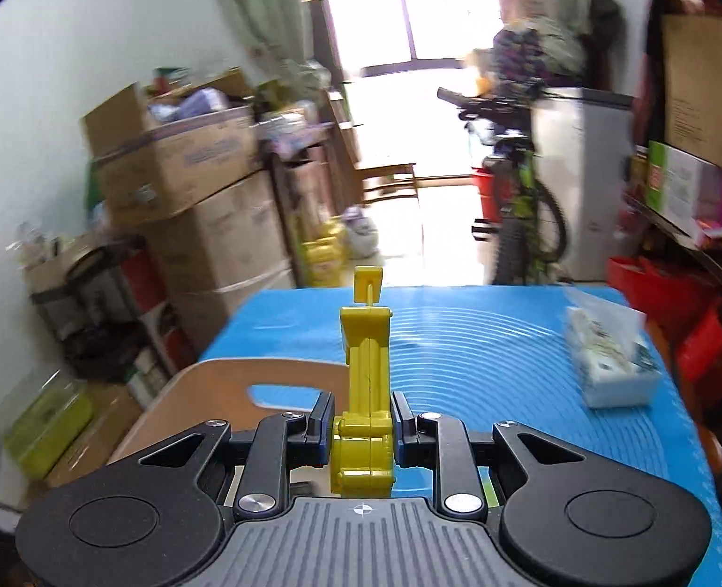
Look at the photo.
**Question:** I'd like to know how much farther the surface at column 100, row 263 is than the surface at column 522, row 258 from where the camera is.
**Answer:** 5.8 inches

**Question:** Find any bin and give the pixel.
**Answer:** column 214, row 389

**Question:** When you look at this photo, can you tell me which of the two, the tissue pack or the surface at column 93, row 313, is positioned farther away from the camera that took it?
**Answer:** The surface at column 93, row 313

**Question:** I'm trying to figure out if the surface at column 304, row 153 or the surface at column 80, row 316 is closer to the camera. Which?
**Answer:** The surface at column 80, row 316

